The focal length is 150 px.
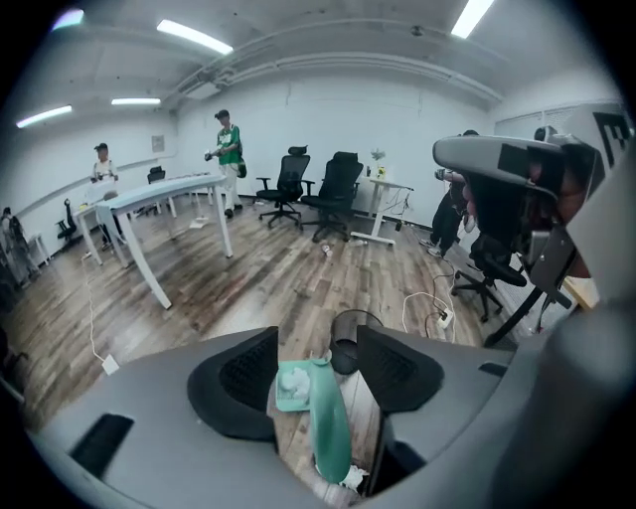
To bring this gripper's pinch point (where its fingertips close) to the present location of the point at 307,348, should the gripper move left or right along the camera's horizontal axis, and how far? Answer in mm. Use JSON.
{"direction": "left", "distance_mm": 68}

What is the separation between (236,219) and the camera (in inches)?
85.91

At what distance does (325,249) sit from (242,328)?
1.037 m

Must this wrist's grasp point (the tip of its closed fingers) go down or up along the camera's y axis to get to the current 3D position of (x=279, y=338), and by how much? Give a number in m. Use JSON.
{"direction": "down", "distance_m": 0.416}

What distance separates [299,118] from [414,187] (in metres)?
2.573

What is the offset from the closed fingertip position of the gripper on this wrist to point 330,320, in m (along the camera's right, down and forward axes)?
(0.065, 0.361, 0.776)

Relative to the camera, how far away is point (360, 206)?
280.4 cm

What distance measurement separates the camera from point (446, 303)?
3.383ft

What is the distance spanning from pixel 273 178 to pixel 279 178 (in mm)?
1128

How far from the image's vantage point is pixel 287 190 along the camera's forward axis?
2133 millimetres

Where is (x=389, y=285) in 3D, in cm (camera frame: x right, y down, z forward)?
(59.9, 26.9, 119.0)

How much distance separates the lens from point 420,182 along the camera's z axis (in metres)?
2.259

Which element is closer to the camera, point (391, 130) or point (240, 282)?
point (240, 282)

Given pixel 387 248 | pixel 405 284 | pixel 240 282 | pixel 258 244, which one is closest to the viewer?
pixel 240 282

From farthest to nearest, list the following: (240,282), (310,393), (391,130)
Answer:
(391,130) > (240,282) > (310,393)

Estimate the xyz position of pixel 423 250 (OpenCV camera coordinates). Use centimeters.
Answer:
(147.8, -6.0, 185.2)

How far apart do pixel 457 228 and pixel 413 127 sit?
187.3 centimetres

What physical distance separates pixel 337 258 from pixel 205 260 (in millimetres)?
1299

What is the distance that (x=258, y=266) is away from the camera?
1259 mm

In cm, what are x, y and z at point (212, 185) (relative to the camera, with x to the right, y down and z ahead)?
(-80.8, -52.4, 93.6)

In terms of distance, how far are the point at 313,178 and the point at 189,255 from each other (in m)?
2.552

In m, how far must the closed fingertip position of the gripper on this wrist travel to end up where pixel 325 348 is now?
0.771

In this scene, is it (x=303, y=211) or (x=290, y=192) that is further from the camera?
(x=303, y=211)

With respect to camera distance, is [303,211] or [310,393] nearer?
[310,393]

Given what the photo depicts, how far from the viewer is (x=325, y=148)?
2505 millimetres

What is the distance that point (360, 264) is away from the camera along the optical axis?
1414 millimetres

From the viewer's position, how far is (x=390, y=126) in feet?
6.513
